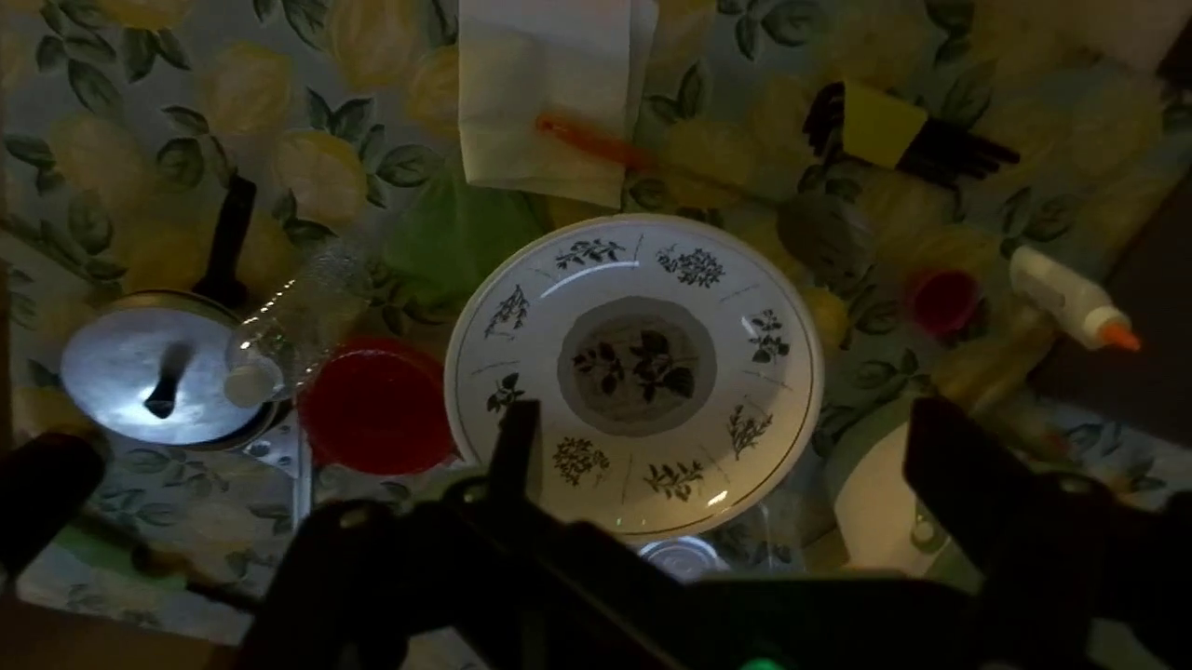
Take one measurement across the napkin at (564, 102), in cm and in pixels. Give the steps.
True size ≈ 13.6 cm
Edges: (459, 100), (633, 104)
Size in pixels = sqrt((633 - 459)^2 + (104 - 100)^2) = 174 px
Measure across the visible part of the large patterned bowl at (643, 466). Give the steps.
True size ≈ 32.4 cm
Edges: (486, 279), (793, 467)
Size in pixels = sqrt((793 - 486)^2 + (467 - 279)^2) = 360 px
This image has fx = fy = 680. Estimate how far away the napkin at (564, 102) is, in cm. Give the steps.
Depth = focal length * true size / size in pixels = 680 * 13.6 / 174 = 53.1 cm
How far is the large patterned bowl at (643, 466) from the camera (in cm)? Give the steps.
Depth = focal length * true size / size in pixels = 680 * 32.4 / 360 = 61.2 cm
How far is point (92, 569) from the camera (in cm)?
76.3
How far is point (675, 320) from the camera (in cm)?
61.9
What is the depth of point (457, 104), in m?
0.551
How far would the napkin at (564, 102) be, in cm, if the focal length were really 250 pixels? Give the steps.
Depth = focal length * true size / size in pixels = 250 * 13.6 / 174 = 19.5 cm
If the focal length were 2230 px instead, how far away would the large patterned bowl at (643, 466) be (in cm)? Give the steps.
Depth = focal length * true size / size in pixels = 2230 * 32.4 / 360 = 200.7 cm
